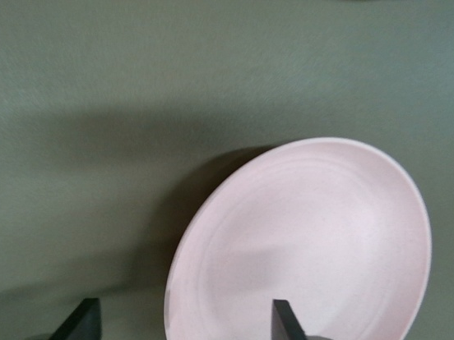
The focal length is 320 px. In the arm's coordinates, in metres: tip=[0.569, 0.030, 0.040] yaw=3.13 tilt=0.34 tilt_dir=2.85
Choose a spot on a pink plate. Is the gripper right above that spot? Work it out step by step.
Pink plate: at (319, 225)
Spot straight below the gripper: (175, 300)
Gap right in the picture ≈ 0.114 m
Gap up in the picture ≈ 0.029 m
Picture right, in the arm's axes = (cos(yaw), sin(yaw)) = (cos(3.13), sin(3.13)) = (-1.000, 0.012)
Picture up, in the arm's axes = (-sin(yaw), cos(yaw)) = (-0.012, -1.000)
Move = gap right × picture right + gap up × picture up = 0.114 × (-1.000, 0.012) + 0.029 × (-0.012, -1.000) = (-0.114, -0.028) m
Goal = tip + move = (0.569, 0.030) + (-0.114, -0.028) = (0.455, 0.002) m
Distance to move = √((-0.114)² + (-0.028)²) = 0.117 m
Lined up (within 0.02 m)? 0.117 ≥ 0.02, so no
